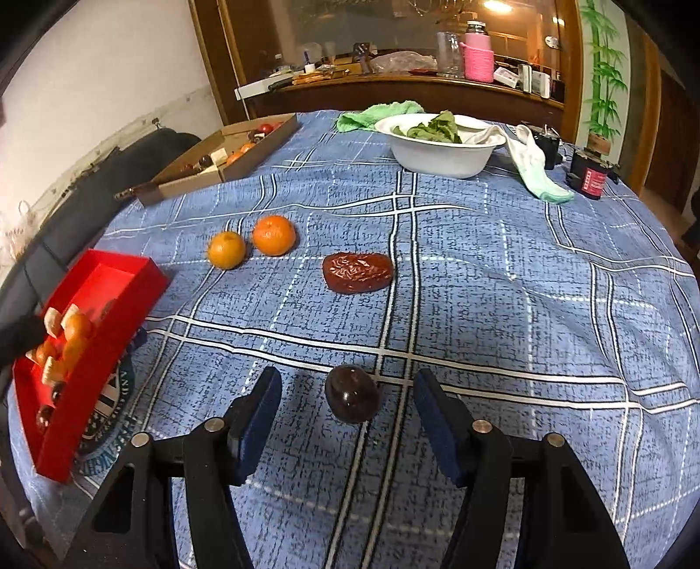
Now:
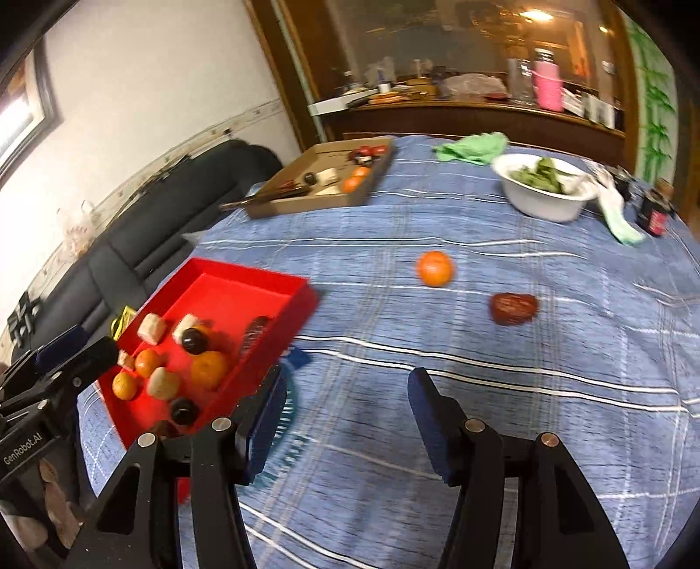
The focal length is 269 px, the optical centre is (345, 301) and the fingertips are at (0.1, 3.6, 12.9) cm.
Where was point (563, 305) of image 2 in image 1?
[433, 266]
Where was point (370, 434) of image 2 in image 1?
[177, 418]
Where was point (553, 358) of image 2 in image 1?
[409, 334]
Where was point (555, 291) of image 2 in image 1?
[423, 249]
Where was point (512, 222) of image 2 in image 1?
[391, 180]
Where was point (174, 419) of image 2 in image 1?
[53, 403]
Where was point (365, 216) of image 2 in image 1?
[235, 191]
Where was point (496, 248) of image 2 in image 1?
[362, 208]
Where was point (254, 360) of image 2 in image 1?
[98, 342]
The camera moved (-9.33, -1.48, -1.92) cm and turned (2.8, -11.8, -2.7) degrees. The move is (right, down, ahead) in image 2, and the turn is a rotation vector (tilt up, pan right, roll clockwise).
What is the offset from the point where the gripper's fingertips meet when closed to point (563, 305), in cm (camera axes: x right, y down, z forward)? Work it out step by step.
In image 1: (433, 266)
Lens distortion: too large to triangulate
Depth by eye ≈ 17.1 cm
Right of the camera ≈ 18.3 cm
Down from the camera ≈ 0.3 cm
Offset = (right, down, depth) − fingertips = (18.3, 0.3, 17.1) − (0.1, 3.6, 12.9) = (18.2, -3.3, 4.2) cm
Is that point where the fingertips would close? no
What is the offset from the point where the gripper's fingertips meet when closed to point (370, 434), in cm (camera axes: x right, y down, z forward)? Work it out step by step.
In image 1: (177, 418)
Lens distortion: too large to triangulate
Depth by eye ≈ 16.3 cm
Right of the camera ≈ 1.6 cm
Down from the camera ≈ 8.8 cm
Offset = (right, down, depth) − fingertips = (1.6, 8.8, 16.3) − (0.1, 3.6, 12.9) = (1.5, 5.2, 3.4) cm
Is that point where the fingertips would close? no
